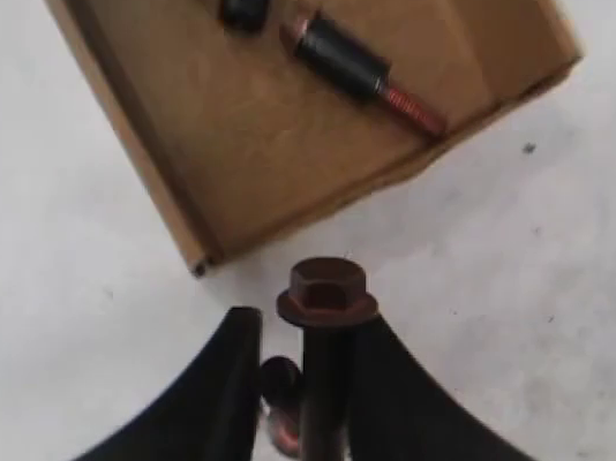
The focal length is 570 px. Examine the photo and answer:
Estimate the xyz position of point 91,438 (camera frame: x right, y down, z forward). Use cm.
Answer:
(-7.3, 7.0, 19.7)

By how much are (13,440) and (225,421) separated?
152 millimetres

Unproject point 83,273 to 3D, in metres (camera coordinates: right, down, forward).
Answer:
(-0.079, 0.015, 0.201)

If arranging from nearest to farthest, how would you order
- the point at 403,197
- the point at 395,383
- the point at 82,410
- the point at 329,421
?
the point at 395,383 < the point at 329,421 < the point at 82,410 < the point at 403,197

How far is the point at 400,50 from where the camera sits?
0.226 meters

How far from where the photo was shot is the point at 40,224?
0.201 m

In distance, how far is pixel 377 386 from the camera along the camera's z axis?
8.8cm

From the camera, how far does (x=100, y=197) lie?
8.05 inches

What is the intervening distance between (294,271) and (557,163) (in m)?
0.167

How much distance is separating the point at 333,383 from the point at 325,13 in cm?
15.9

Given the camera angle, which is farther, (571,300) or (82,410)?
(571,300)

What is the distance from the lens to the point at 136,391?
20.1cm

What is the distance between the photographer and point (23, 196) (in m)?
0.200

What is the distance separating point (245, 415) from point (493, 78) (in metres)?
0.182

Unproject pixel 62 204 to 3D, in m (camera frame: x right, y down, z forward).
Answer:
(-0.087, -0.009, 0.202)

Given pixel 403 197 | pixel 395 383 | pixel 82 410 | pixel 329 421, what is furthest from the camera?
pixel 403 197

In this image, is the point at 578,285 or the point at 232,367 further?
the point at 578,285

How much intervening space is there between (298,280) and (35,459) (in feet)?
0.456

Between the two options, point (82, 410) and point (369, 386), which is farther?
point (82, 410)

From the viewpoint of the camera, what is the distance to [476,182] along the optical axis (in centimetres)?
22.9

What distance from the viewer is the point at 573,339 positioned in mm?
229

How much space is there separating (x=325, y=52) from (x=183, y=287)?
101 mm

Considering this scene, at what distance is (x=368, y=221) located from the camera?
0.721 ft
